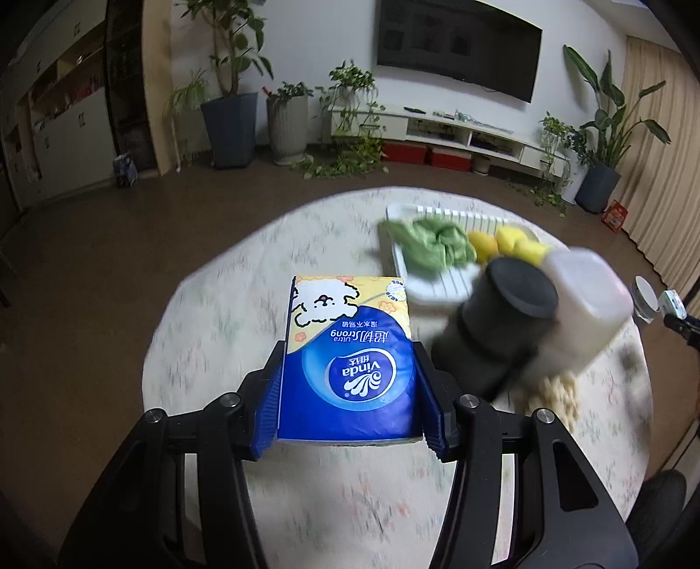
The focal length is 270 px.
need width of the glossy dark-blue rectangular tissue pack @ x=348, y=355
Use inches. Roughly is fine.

Something like 2 in.

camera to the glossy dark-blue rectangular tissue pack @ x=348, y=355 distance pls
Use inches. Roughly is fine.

About 4 in.

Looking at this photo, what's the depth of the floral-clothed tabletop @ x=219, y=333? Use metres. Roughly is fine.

Maybe 0.25 m.

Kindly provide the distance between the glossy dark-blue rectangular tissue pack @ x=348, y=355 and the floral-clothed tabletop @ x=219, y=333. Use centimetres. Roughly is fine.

That's roughly 20 cm.

